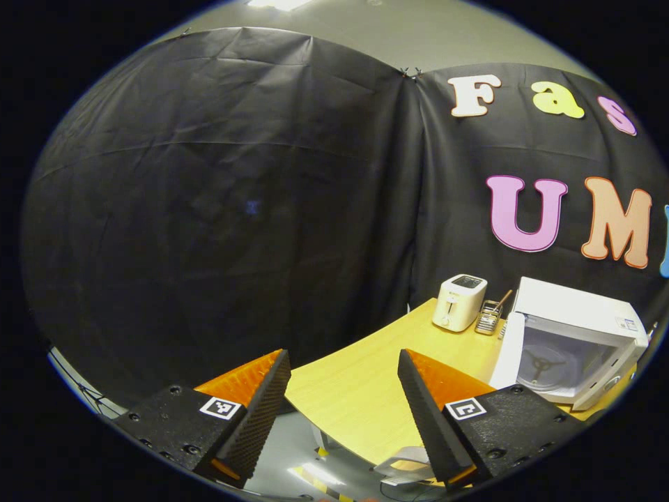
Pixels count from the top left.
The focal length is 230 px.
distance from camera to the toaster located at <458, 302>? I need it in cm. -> ~56.2 cm
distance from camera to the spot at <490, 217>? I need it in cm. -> ~68.6 cm
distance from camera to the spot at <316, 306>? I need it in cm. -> ~67.6 cm
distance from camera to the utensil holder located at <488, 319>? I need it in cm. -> ~54.2 cm
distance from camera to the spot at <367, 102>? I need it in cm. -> ~68.6 cm
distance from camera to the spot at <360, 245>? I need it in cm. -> ~74.2 cm
